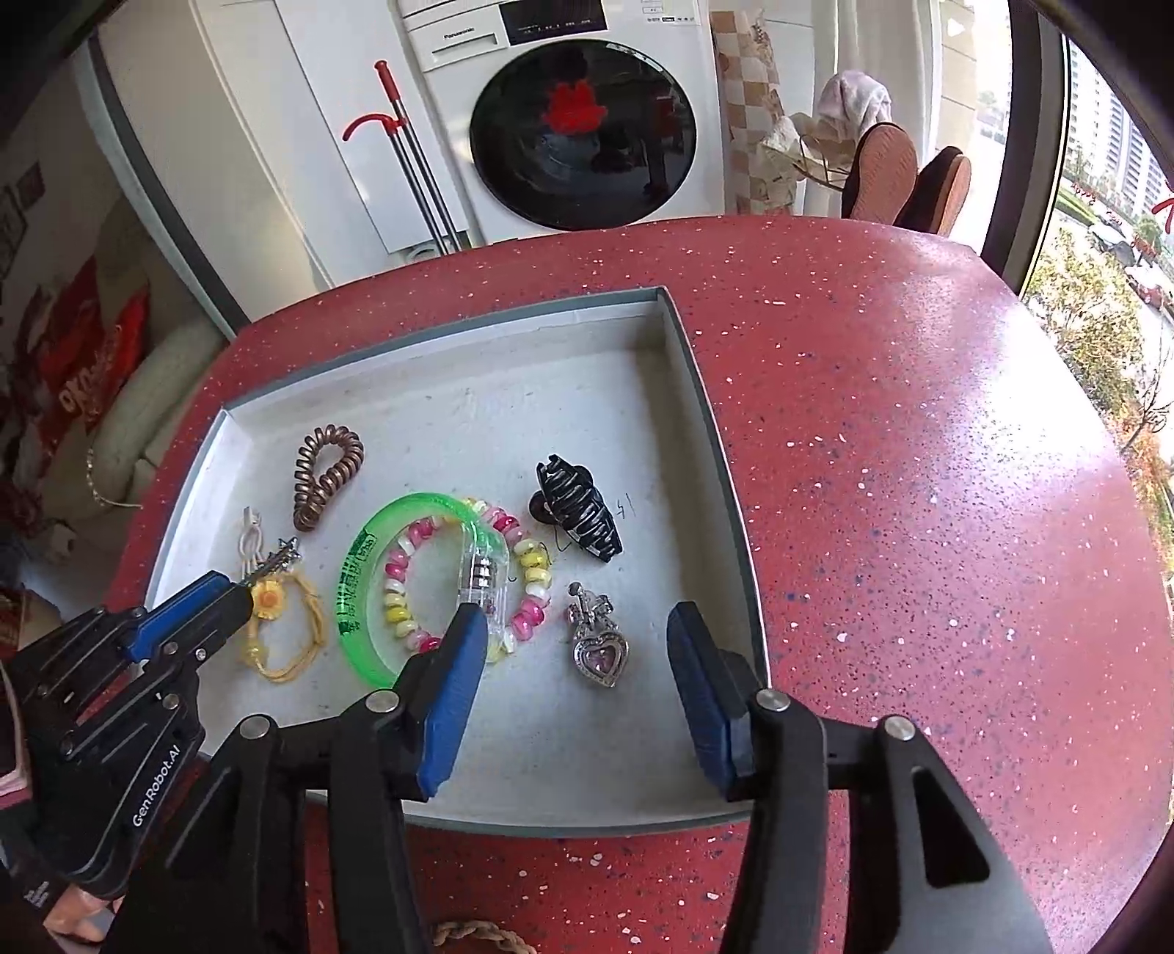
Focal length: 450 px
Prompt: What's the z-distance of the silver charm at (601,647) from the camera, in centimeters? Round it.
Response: approximately 14 cm

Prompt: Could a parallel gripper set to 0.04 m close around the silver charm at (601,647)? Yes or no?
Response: yes

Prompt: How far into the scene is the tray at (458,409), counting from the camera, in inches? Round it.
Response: approximately 9 in

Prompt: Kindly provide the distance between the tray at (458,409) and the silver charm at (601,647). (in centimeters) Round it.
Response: approximately 14 cm

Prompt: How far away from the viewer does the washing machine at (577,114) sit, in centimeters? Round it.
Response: approximately 69 cm

